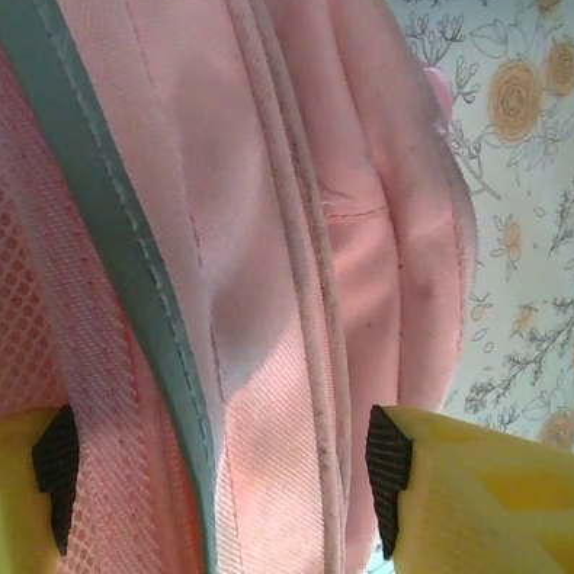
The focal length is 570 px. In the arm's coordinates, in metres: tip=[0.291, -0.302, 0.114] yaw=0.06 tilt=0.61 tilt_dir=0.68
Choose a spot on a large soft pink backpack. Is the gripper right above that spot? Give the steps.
Large soft pink backpack: pixel (266, 167)
Going straight down, the gripper lands at: (223, 433)
Gap right in the image ≈ 0.021 m
Gap up in the image ≈ 0.043 m
Image right, in the arm's axes = (cos(yaw), sin(yaw)) = (cos(0.06), sin(0.06)) = (0.998, 0.060)
Image up, in the arm's axes = (-sin(yaw), cos(yaw)) = (-0.060, 0.998)
Move = gap right × image right + gap up × image up = 0.021 × (0.998, 0.060) + 0.043 × (-0.060, 0.998) = (0.018, 0.044) m
New position = tip + move = (0.291, -0.302) + (0.018, 0.044) = (0.309, -0.258) m
Distance to move = √(0.018² + 0.044²) = 0.048 m
Lined up (within 0.02 m)? 0.048 ≥ 0.02, so no
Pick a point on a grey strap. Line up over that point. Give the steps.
Grey strap: pixel (92, 211)
Going straight down, the gripper lands at: (223, 433)
Gap right in the image ≈ -0.021 m
Gap up in the image ≈ 0.037 m
Image right, in the arm's axes = (cos(yaw), sin(yaw)) = (cos(0.06), sin(0.06)) = (0.998, 0.060)
Image up, in the arm's axes = (-sin(yaw), cos(yaw)) = (-0.060, 0.998)
Move = gap right × image right + gap up × image up = -0.021 × (0.998, 0.060) + 0.037 × (-0.060, 0.998) = (-0.023, 0.036) m
New position = tip + move = (0.291, -0.302) + (-0.023, 0.036) = (0.268, -0.266) m
Distance to move = √((-0.023)² + 0.036²) = 0.043 m
Lined up already (within 0.02 m)? 0.043 ≥ 0.02, so no
